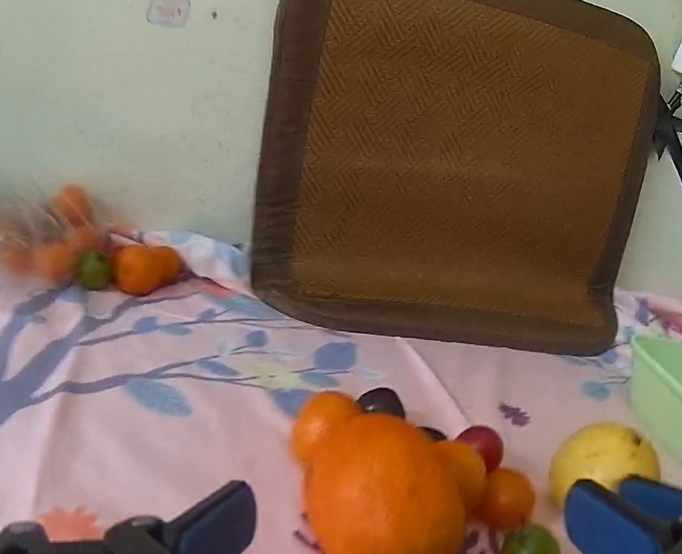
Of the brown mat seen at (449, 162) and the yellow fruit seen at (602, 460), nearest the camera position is the yellow fruit.
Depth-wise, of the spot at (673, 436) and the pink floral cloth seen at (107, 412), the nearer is the pink floral cloth seen at (107, 412).
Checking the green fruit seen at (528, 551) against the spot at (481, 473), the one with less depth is the green fruit seen at (528, 551).
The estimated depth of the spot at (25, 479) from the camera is 20.8 cm.
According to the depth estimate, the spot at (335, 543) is 18.5 cm from the camera.
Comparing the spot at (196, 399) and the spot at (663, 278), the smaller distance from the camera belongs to the spot at (196, 399).
